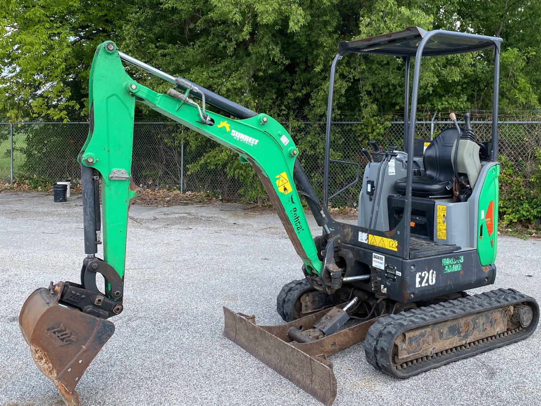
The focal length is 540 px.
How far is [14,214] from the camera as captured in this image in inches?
462

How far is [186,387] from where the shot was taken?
4108mm

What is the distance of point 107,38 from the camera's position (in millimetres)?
15094

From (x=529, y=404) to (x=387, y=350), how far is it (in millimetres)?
1027

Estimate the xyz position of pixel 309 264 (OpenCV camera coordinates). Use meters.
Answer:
(0.35, 0.54, 4.83)

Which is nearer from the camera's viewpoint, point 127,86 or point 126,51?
point 127,86

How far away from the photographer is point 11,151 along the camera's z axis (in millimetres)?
16212

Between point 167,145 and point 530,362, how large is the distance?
1132 centimetres

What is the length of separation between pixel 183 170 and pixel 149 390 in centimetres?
1026

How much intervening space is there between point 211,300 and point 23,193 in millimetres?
11055

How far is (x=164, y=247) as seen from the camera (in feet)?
28.2

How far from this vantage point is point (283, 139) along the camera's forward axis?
14.5 feet

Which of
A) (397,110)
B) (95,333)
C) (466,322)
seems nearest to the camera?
(95,333)

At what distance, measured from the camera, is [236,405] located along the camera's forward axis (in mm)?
3809

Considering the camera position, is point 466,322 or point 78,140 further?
point 78,140

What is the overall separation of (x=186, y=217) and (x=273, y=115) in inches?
112

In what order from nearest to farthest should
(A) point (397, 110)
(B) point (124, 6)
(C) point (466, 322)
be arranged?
1. (C) point (466, 322)
2. (A) point (397, 110)
3. (B) point (124, 6)

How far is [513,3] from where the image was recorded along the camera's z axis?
1254cm

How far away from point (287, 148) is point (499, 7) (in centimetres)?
1071

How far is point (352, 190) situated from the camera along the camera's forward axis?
11.6 m

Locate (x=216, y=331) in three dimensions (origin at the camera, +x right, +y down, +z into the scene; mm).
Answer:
(-499, 1208, 5180)

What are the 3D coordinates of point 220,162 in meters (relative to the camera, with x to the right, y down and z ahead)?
(-1.04, -0.85, 11.48)

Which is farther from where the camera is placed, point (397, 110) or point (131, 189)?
point (397, 110)
